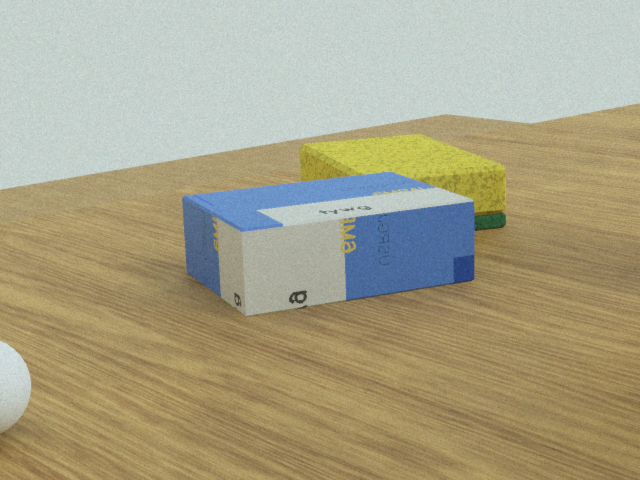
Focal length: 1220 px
Q: So which is further, point [7, 381] or point [280, 193]?
A: Point [280, 193]
Q: Which one's further back, point [299, 194] or point [279, 459]?
A: Point [299, 194]
Q: Estimate the distance between the camera and the box seen at [327, 241]. Answer in mm.
A: Roughly 402 millimeters
Q: I need to know: is point [188, 303] over 200 millimeters from the camera? Write 1 for yes and 0 for no.
A: 1
